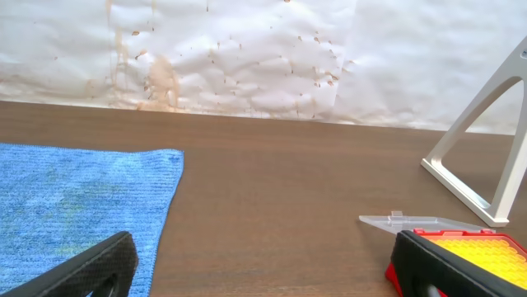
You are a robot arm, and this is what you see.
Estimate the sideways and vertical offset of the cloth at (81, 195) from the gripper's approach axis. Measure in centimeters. It's 24.1 centimeters left and 13.0 centimeters down.
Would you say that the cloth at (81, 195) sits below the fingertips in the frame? No.
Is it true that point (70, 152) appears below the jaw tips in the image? No.
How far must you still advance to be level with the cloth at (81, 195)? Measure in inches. About 7.6 inches, forward only.
